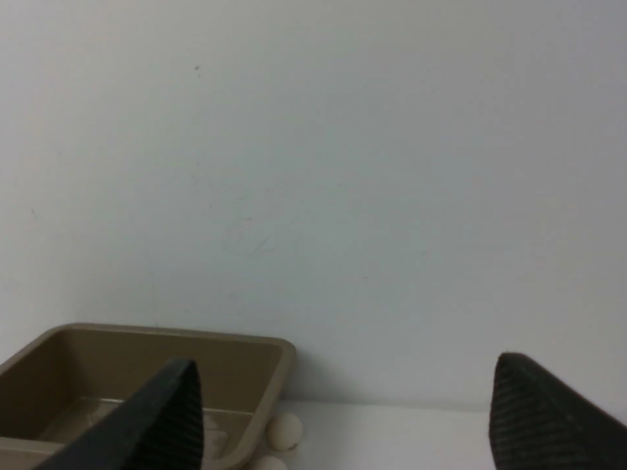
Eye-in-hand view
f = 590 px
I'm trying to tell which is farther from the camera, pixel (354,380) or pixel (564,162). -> It's pixel (354,380).
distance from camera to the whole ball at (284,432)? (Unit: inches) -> That's 25.2 inches.
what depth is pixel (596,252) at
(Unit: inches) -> Roughly 25.0 inches.
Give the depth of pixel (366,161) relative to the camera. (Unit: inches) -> I'd estimate 24.8 inches.
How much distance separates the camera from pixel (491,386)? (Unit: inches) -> Maybe 27.6 inches.
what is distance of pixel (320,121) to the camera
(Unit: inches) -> 24.4 inches.
